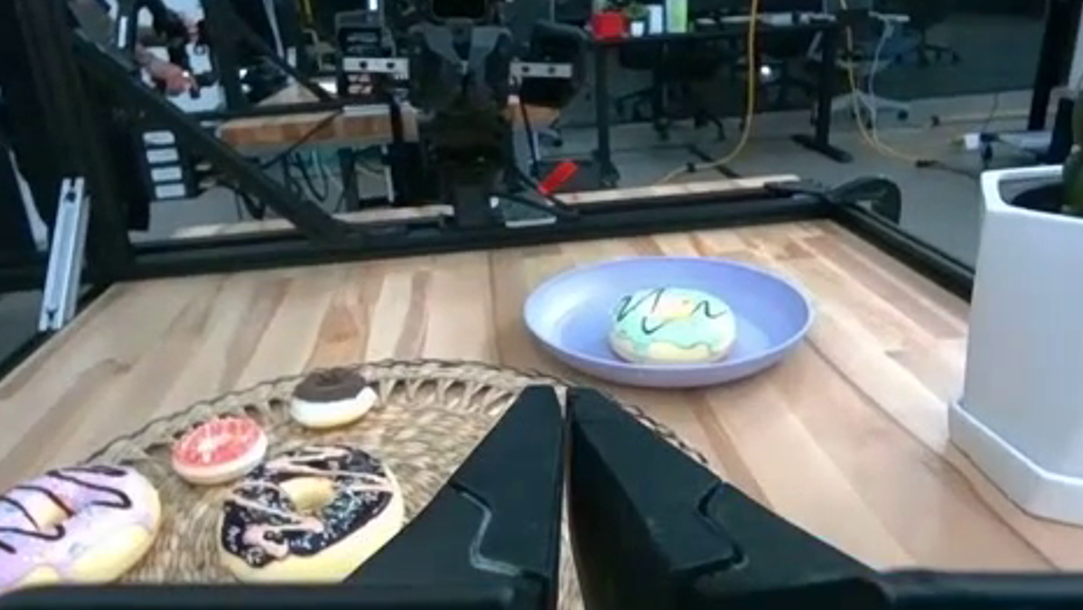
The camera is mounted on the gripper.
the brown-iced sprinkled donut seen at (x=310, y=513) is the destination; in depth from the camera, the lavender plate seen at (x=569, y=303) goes closer
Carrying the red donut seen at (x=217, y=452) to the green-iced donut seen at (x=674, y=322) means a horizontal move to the right in the frame.
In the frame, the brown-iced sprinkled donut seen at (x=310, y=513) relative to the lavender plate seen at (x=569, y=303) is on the left.
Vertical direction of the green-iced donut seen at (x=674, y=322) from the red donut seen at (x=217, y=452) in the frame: up
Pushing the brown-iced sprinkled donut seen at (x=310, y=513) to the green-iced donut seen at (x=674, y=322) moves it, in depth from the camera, farther
